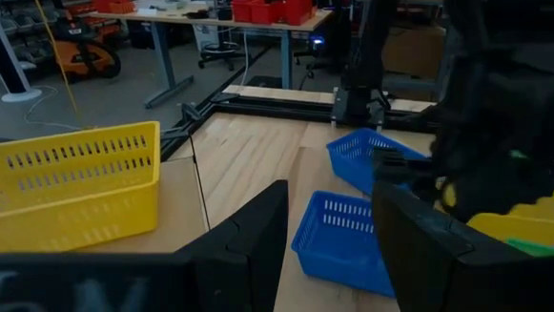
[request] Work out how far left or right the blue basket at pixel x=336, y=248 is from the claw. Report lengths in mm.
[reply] right 29 millimeters
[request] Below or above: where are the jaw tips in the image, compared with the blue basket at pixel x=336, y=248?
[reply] above
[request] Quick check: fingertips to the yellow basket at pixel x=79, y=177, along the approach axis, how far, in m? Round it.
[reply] approximately 0.19 meters
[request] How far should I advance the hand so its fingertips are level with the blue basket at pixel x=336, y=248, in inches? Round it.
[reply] approximately 10 inches
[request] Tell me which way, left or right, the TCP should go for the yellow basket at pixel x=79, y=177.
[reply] left
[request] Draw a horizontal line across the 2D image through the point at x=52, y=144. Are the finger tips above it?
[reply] no
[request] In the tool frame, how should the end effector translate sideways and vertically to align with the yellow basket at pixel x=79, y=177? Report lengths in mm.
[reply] left 247 millimeters, then down 87 millimeters
